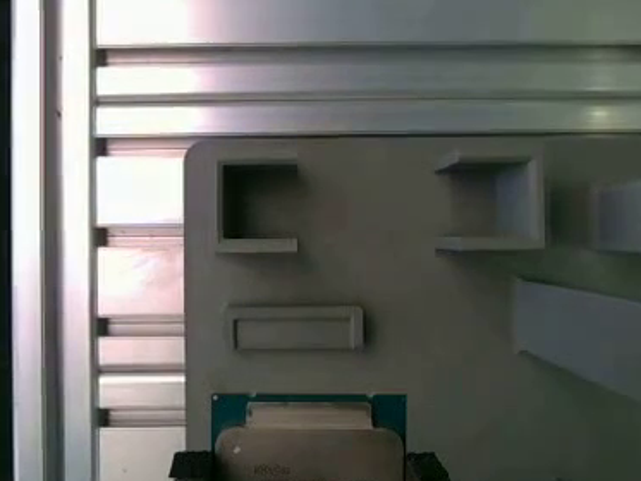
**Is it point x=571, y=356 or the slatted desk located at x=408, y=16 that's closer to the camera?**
It looks like point x=571, y=356 is nearer.

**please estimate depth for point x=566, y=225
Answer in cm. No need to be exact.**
The camera is 31 centimeters from point x=566, y=225.

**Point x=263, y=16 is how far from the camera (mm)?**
It's about 299 millimeters away.

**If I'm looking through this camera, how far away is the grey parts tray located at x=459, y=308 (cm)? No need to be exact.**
30 centimeters or so.

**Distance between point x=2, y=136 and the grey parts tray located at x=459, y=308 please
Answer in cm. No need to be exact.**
~101 centimeters

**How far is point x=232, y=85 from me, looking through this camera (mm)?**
299 millimeters, roughly.

